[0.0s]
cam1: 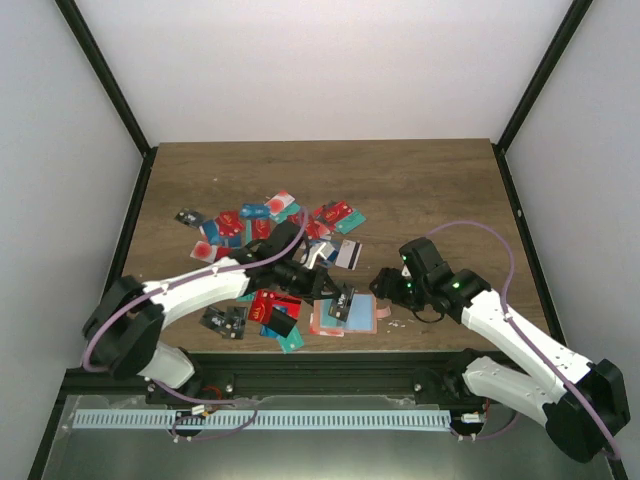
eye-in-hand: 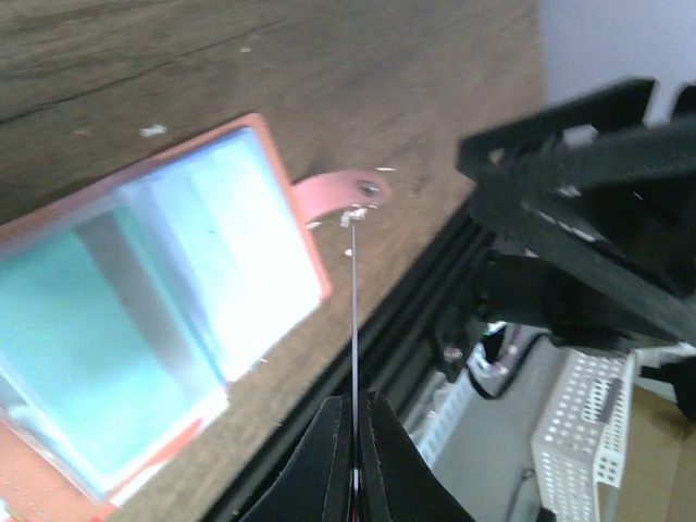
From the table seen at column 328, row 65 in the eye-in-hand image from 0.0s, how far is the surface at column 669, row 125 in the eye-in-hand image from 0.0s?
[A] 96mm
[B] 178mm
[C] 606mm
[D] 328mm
[B]
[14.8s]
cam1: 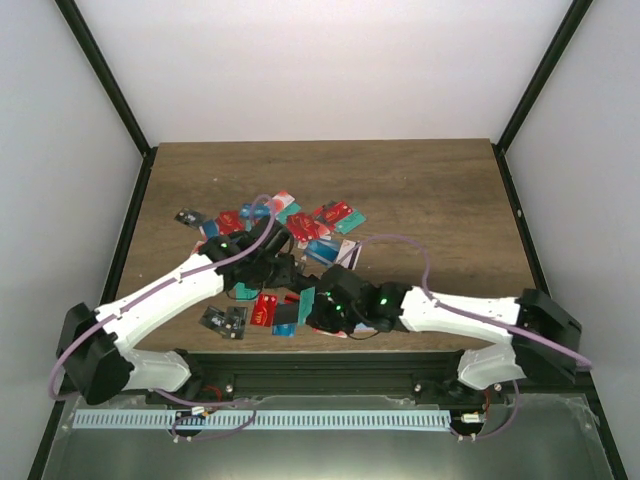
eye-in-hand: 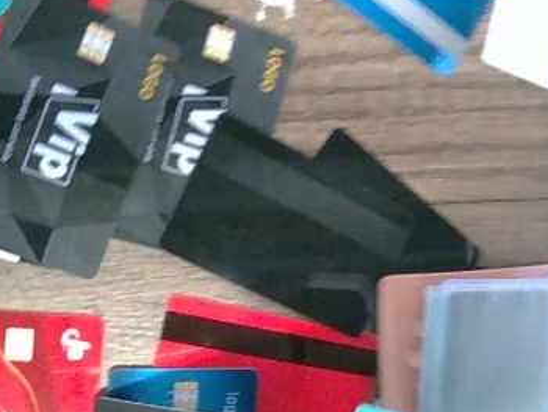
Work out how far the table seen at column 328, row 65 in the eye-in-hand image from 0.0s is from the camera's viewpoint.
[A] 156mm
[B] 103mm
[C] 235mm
[C]
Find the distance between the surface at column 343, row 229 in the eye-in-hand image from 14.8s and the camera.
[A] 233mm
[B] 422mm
[A]
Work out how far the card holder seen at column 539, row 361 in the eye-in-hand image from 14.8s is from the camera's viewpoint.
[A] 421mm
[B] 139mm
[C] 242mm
[C]
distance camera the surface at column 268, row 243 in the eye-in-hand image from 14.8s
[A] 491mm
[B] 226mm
[B]
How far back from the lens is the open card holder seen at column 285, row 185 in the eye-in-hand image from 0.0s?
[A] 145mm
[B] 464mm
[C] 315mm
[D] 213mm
[D]
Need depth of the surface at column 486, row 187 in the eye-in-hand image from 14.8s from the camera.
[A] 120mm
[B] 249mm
[B]
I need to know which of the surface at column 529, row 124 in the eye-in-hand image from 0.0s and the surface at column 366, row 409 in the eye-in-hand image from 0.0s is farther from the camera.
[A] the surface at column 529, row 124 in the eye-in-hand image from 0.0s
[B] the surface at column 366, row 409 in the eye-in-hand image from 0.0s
[A]
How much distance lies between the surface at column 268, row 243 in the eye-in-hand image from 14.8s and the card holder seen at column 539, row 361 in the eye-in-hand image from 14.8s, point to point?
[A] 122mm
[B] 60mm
[A]
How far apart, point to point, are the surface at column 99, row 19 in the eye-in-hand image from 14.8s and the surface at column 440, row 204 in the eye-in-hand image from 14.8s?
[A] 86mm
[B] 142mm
[B]
